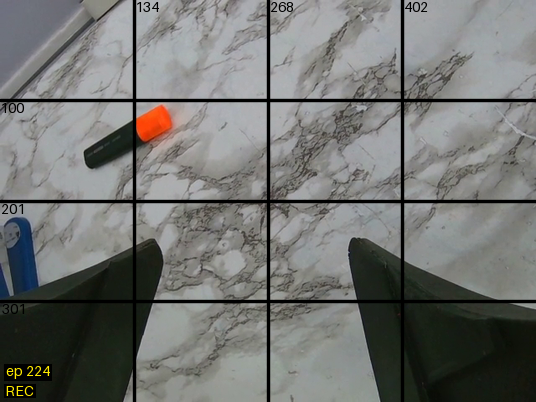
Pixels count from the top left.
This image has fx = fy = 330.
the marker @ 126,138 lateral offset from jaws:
138 millimeters to the left
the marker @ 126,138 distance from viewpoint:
330 millimeters
